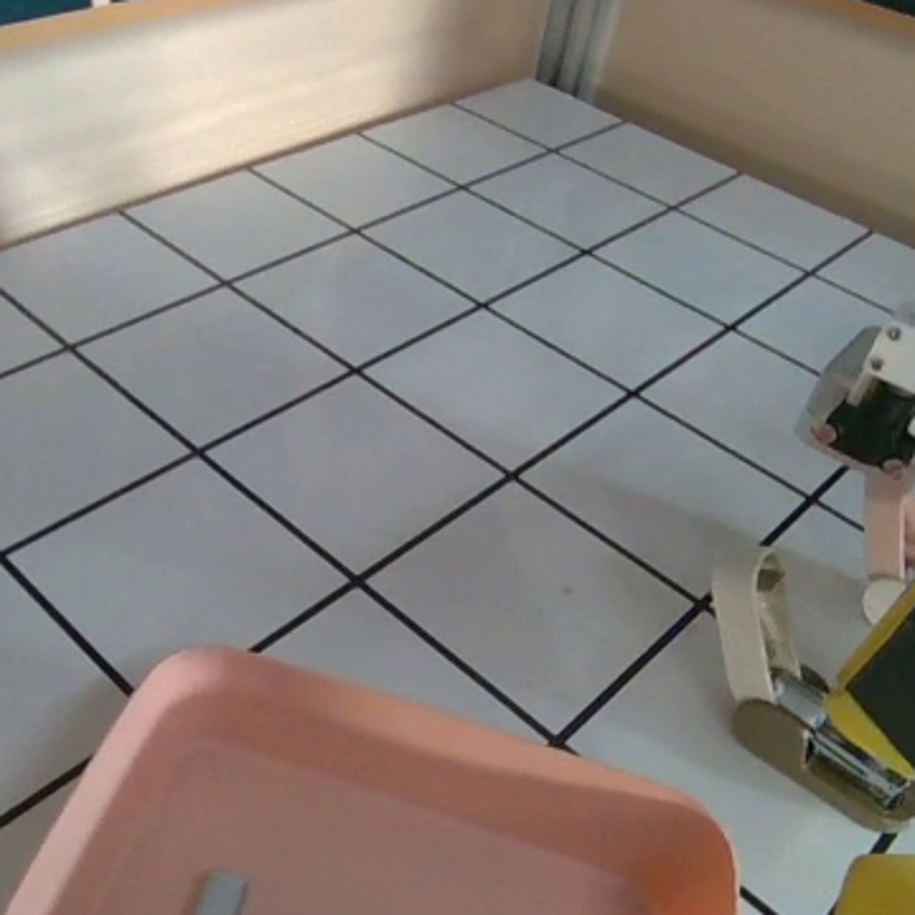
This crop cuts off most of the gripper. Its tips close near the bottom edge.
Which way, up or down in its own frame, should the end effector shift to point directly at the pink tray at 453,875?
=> You'd move down.
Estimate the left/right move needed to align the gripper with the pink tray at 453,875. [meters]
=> Around 0.03 meters to the right.
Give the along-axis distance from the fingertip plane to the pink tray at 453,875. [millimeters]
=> Approx. 166 millimeters.
